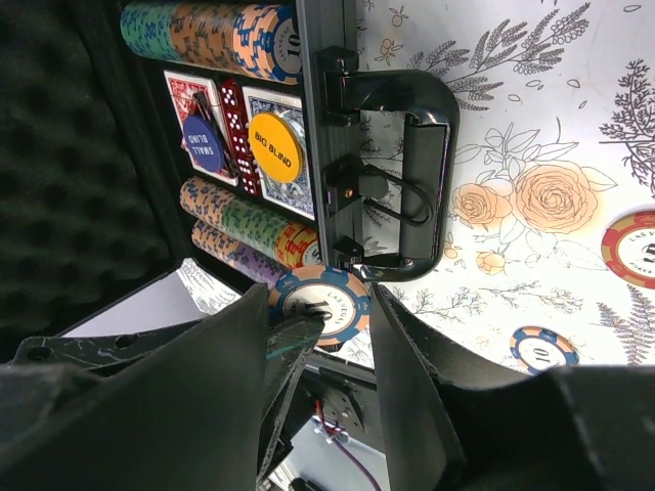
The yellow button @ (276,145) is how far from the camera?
26 centimeters or so.
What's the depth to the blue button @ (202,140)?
It's 32 centimeters away.
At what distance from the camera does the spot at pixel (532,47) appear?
Its depth is about 17 centimeters.
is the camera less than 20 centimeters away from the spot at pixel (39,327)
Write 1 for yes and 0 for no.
0
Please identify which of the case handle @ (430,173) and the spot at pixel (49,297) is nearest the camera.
Going with the case handle @ (430,173).
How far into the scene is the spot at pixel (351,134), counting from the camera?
About 24 centimeters from the camera.
